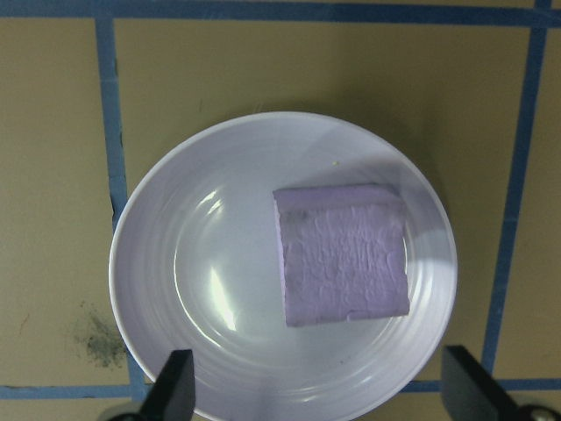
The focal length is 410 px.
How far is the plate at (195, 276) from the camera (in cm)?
23.5
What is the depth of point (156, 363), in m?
0.248
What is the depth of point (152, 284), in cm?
24.6
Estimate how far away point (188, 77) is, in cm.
23.0
